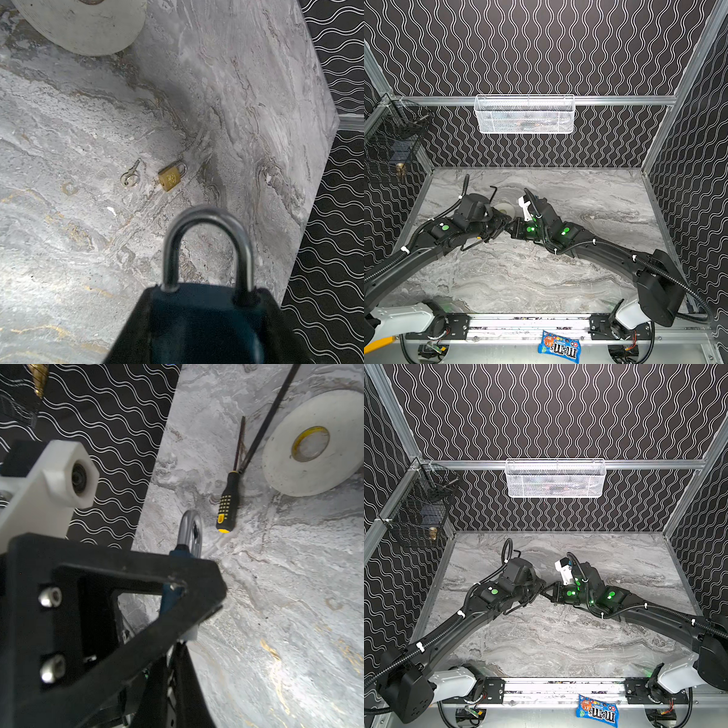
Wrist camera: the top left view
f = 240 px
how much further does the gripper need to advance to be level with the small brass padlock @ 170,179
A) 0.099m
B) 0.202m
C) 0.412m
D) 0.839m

B

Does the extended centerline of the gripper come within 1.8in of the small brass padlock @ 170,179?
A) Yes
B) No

B

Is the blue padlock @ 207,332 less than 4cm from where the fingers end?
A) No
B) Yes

B

